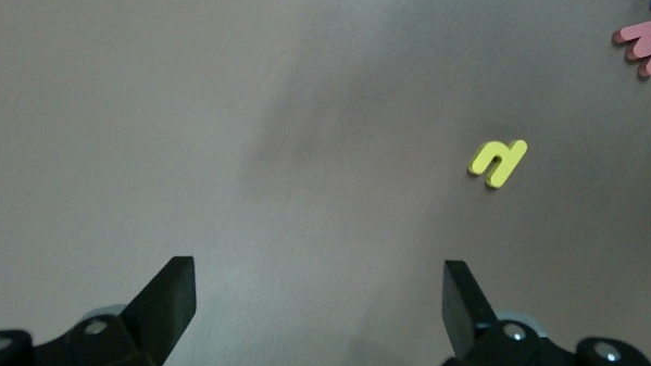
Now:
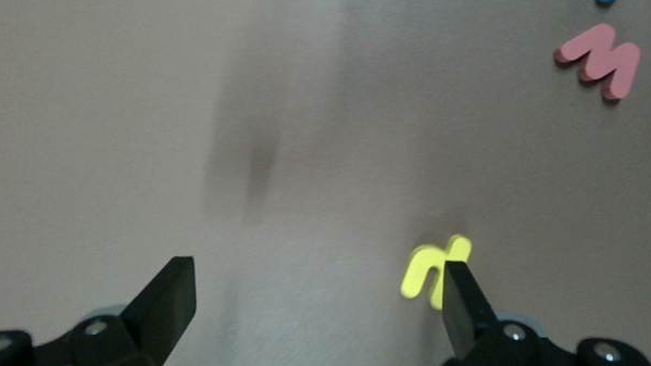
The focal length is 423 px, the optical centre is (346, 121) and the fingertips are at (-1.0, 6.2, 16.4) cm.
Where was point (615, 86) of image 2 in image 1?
[650, 66]
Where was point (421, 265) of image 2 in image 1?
[489, 152]
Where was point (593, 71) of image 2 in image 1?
[638, 51]
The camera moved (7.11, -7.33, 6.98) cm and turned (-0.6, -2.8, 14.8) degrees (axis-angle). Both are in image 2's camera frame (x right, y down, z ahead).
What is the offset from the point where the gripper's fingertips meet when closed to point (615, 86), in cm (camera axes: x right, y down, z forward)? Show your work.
Same point in image 1: (650, 66)
Lens distortion: small
Corrected for the turn = (650, 66) rotated by (0.6, 2.8, -14.8) degrees = (657, -22)
Parallax in y = -22 - 86 = -108 px
Pixels from centre = -22 - 121 = -143 px
Depth = (focal length * move down - pixels from centre * move ahead) / parallax = (423 * (-7.33) - (-143) * 6.98) / (-108) = (-3100.59 - (-998.14)) / (-108) = -2102.45 / (-108) = 19.5 cm
Right of the camera ~ 12.6 cm
Down from the camera ~ -1.7 cm
From the fingertips = (right, down, depth) - fingertips = (12.6, -1.7, 19.5) - (-1.0, 6.2, 16.4) = (13.6, -7.9, 3.1) cm
Between the fingers? no
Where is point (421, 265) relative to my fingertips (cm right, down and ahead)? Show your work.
Same point in image 1: (489, 152)
Lens distortion: small
Corrected for the turn = (489, 152) rotated by (0.6, 2.8, -14.8) degrees = (515, 107)
Parallax in y = 107 - 265 = -158 px
Pixels from centre = 107 - 121 = -14 px
Depth = (focal length * move down - pixels from centre * move ahead) / parallax = (423 * (-7.33) - (-14) * 6.98) / (-158) = (-3100.59 - (-97.72)) / (-158) = -3002.87 / (-158) = 19.0 cm
Right of the camera = (x - centre x) * depth / focal length = (421 - 346) * 19.0 / 423 = 3.4 cm
Down from the camera = (y - centre y) * depth / focal length = (265 - 121) * 19.0 / 423 = 6.5 cm
From the fingertips = (right, down, depth) - fingertips = (3.4, 6.5, 19.0) - (-1.0, 6.2, 16.4) = (4.4, 0.3, 2.6) cm
Between the fingers? no
